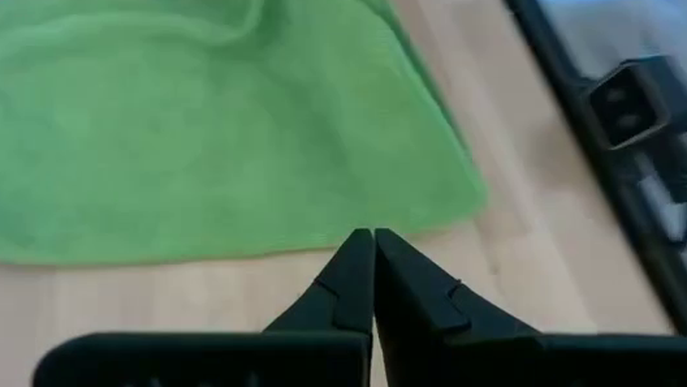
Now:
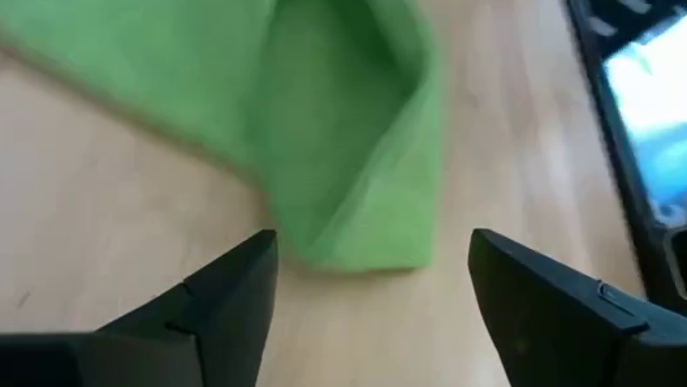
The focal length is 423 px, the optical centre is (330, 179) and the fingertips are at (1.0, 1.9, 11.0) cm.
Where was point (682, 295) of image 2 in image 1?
[607, 146]
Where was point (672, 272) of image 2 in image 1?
[596, 129]
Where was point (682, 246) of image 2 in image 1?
[596, 102]
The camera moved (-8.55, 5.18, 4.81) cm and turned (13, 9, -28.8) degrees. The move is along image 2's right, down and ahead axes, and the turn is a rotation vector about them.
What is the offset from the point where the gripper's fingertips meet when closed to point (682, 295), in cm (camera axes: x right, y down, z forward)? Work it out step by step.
Match in image 1: (607, 146)
Lens distortion: small
Corrected for the turn = (607, 146) rotated by (-13, -9, 28.8) degrees = (491, 354)
Shift in x = 491 − 682 = -191 px
Pixels from centre = 491 − 330 = 161 px
Depth = (focal length × move right − pixels from centre × move ahead) ÷ shift = (423 × (-8.55) − 161 × 4.81) ÷ (-191) = (-3616.65 − 774.41) ÷ (-191) = -4391.06 ÷ (-191) = 23.0 cm
Right of the camera ≈ 19.5 cm
Down from the camera ≈ 6.4 cm
Offset = (right, down, depth) − fingertips = (19.5, 6.4, 23.0) − (1.0, 1.9, 11.0) = (18.5, 4.5, 12.0) cm
Would closing now pinch that exact spot? no
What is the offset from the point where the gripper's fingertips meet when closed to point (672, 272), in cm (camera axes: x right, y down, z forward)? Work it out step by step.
Match in image 1: (596, 129)
Lens distortion: small
Corrected for the turn = (596, 129) rotated by (-13, -9, 28.8) degrees = (489, 334)
Shift in x = 489 − 672 = -183 px
Pixels from centre = 489 − 330 = 159 px
Depth = (focal length × move right − pixels from centre × move ahead) ÷ shift = (423 × (-8.55) − 159 × 4.81) ÷ (-183) = (-3616.65 − 764.79) ÷ (-183) = -4381.44 ÷ (-183) = 23.9 cm
Right of the camera ≈ 19.6 cm
Down from the camera ≈ 5.3 cm
Offset = (right, down, depth) − fingertips = (19.6, 5.3, 23.9) − (1.0, 1.9, 11.0) = (18.6, 3.4, 12.9) cm
Would closing now pinch that exact spot? no
